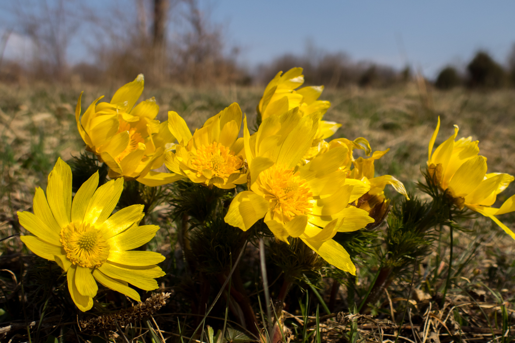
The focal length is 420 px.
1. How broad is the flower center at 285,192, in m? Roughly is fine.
0.02 m
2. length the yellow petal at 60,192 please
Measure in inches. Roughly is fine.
1 in
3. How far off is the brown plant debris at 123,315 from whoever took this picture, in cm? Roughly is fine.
15 cm
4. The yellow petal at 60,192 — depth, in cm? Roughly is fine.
15 cm
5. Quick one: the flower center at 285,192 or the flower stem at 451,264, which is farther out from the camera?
the flower stem
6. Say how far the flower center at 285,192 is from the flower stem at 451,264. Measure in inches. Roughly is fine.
4 in
